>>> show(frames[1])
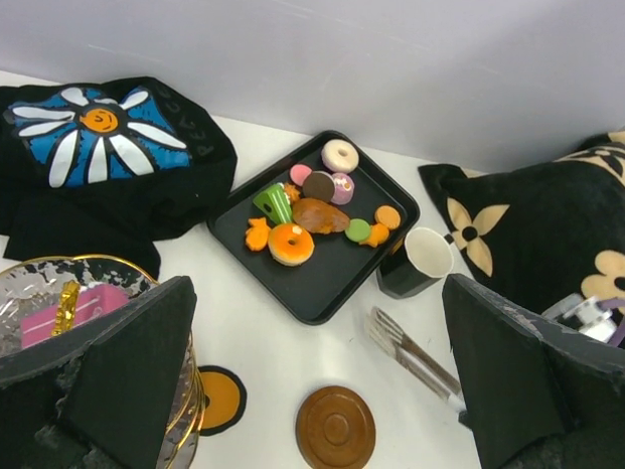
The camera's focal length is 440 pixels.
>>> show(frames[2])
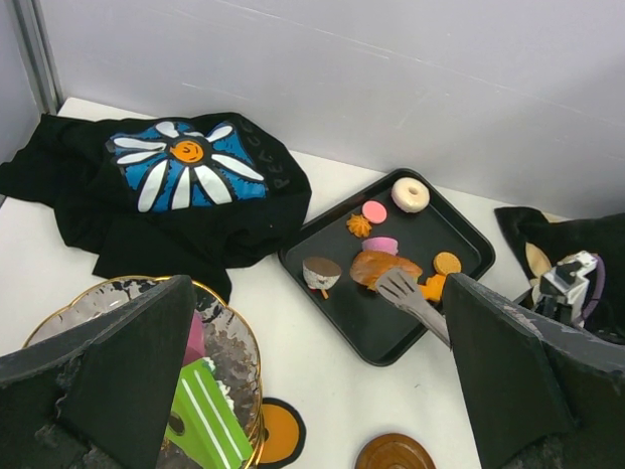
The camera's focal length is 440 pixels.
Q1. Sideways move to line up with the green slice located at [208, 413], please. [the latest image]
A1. The lateral offset of the green slice located at [208, 413] from the gripper fingertips is 2.8 in to the left.

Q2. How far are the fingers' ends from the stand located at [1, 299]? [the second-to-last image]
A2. Measured at the fingertips, my distance to the stand located at [1, 299] is 10.2 in.

